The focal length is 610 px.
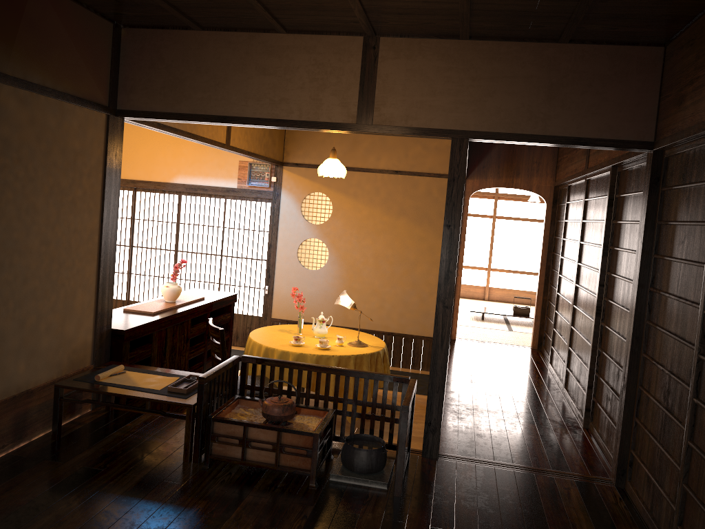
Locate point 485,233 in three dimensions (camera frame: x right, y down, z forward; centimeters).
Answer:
(344, -35, 1575)

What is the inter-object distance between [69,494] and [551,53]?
3.55 m

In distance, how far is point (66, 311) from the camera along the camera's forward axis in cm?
382

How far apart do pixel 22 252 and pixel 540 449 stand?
347cm

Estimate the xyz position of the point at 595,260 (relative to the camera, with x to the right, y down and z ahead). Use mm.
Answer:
(1945, 106, 4892)

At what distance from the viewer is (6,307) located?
331 cm

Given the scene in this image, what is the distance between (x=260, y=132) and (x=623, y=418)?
489 centimetres

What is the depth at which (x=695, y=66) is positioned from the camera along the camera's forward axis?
3006 millimetres

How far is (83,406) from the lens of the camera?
4075 millimetres

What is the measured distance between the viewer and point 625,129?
356 centimetres

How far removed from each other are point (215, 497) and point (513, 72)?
9.52ft

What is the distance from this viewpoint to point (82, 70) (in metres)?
3.75

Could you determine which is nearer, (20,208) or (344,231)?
(20,208)

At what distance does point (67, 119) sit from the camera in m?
3.66

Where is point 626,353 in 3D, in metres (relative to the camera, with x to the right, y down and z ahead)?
(1.65, 0.64, 3.66)

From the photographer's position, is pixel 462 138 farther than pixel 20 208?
Yes

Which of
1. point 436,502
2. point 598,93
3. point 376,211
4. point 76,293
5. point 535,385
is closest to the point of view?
point 436,502

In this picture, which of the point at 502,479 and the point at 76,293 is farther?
the point at 76,293

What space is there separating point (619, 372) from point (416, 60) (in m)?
2.43

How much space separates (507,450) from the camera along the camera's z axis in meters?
4.08

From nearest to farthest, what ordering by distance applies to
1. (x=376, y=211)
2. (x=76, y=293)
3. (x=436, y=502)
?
(x=436, y=502) < (x=76, y=293) < (x=376, y=211)

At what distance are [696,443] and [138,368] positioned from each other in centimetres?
325

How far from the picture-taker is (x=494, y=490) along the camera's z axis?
3.46m
